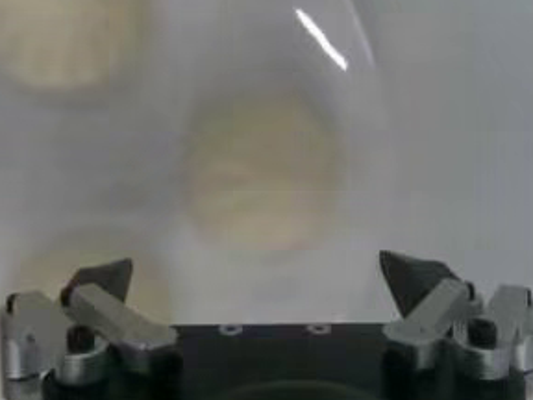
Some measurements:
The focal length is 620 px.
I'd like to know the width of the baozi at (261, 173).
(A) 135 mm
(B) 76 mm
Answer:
(B)
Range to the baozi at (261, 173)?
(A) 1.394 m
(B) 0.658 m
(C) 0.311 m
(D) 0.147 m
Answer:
(C)
